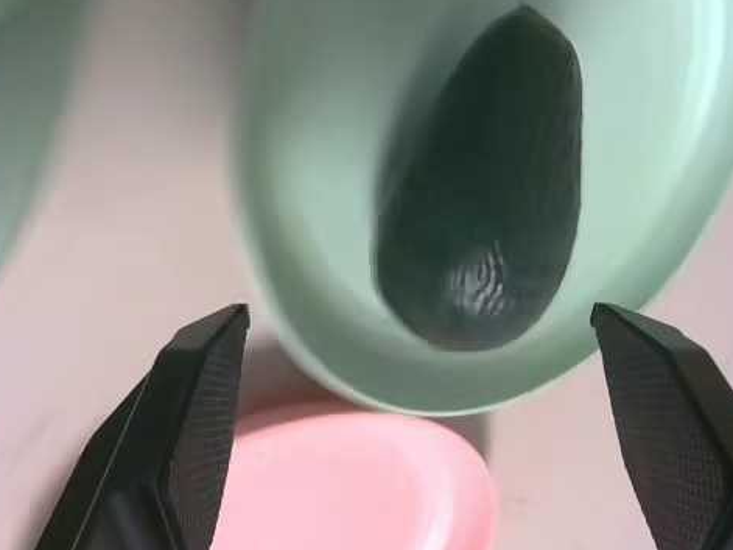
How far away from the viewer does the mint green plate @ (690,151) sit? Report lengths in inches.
8.4in
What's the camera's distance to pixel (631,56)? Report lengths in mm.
186mm
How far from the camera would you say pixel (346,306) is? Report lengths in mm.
195mm
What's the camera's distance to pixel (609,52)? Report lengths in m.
0.182m
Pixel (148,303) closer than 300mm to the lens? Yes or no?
yes
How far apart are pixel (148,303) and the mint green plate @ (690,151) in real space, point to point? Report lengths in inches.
7.3in
